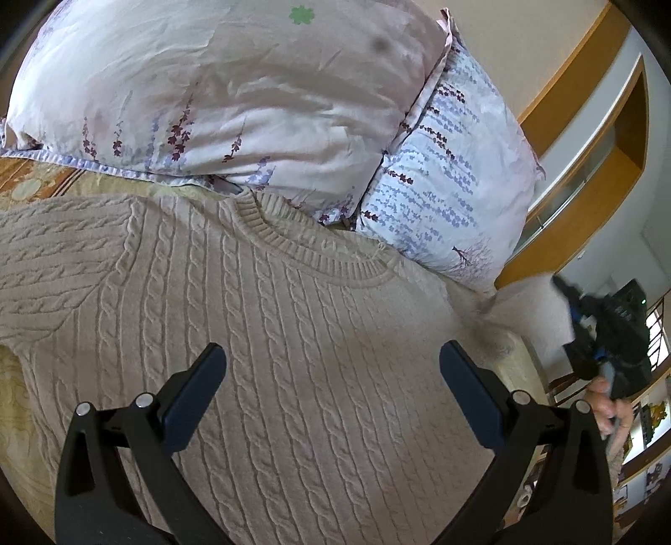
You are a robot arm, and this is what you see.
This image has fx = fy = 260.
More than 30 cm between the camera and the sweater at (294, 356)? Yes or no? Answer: No.
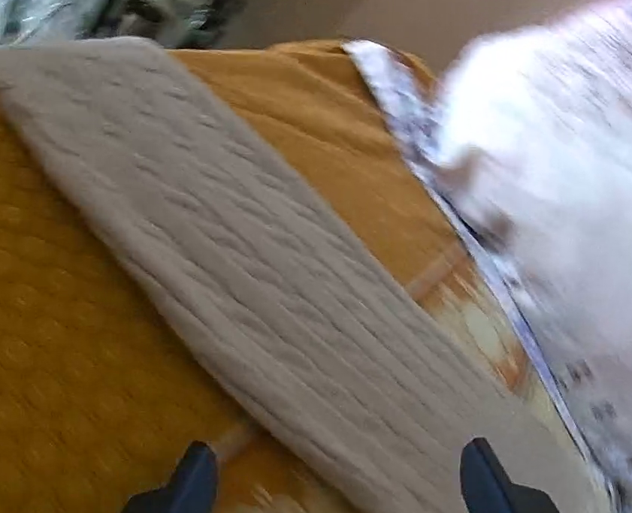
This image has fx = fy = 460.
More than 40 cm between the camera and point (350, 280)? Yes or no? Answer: No.
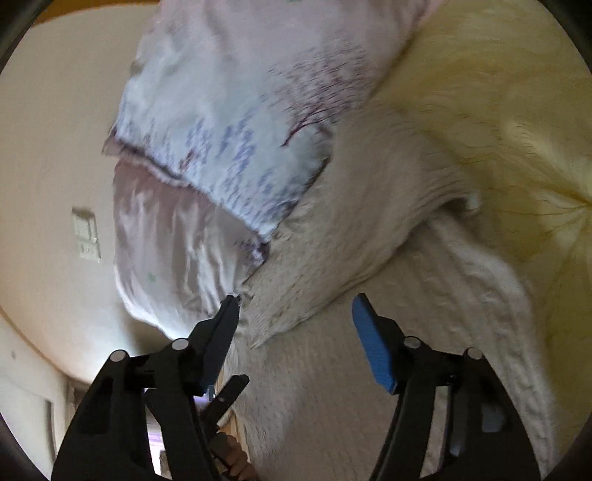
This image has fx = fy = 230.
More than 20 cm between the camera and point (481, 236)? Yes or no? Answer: No.
